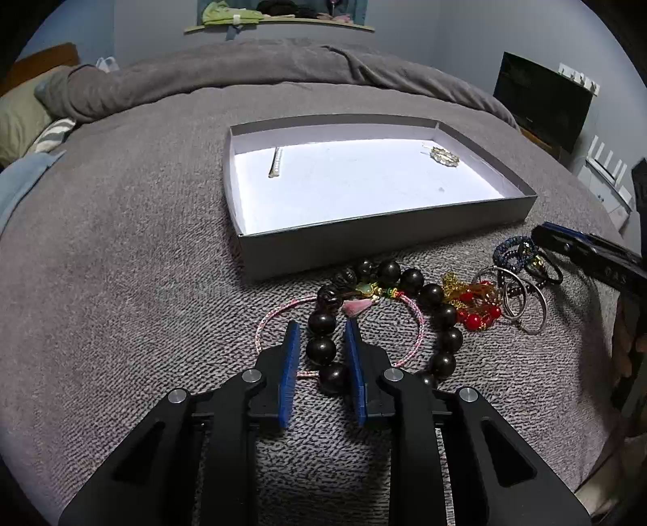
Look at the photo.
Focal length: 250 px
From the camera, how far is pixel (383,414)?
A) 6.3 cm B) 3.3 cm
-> A
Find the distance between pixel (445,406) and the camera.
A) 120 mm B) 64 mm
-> B
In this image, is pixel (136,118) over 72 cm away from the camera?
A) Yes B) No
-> B
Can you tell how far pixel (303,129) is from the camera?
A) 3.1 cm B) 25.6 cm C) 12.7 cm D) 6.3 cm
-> B
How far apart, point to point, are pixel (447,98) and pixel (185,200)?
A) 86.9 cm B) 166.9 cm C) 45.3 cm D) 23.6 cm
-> A
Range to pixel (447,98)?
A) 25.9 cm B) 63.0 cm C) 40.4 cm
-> B
